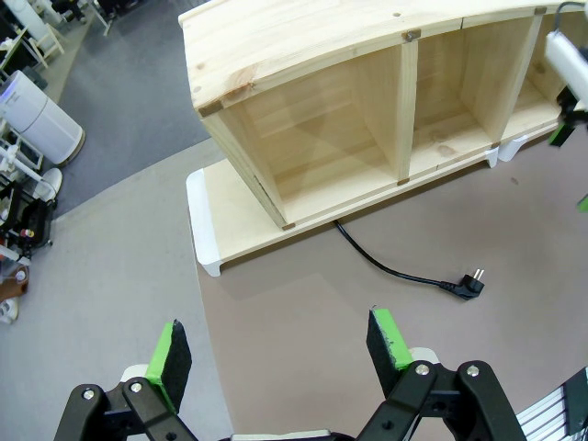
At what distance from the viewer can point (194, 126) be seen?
201.1cm

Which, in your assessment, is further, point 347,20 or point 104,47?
point 104,47

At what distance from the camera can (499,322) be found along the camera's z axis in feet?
1.395

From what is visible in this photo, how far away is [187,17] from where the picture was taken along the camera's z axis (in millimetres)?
333

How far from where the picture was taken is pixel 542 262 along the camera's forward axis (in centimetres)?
43.8

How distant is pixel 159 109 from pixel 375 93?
7.108 feet

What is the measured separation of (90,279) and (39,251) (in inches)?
28.89

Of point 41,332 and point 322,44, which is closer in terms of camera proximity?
point 322,44

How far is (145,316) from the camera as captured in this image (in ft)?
5.102

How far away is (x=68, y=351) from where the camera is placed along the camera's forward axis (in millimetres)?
1585

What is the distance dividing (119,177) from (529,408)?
233.0 cm

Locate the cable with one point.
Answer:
(395, 272)

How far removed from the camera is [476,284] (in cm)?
43.0

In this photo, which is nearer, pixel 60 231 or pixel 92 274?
pixel 92 274

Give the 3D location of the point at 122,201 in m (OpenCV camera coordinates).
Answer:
(-1.084, -0.150, 1.921)

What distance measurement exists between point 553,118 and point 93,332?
7.026 ft

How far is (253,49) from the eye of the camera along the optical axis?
27.7 centimetres

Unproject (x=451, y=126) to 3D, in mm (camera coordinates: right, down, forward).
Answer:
(264, -166, 498)
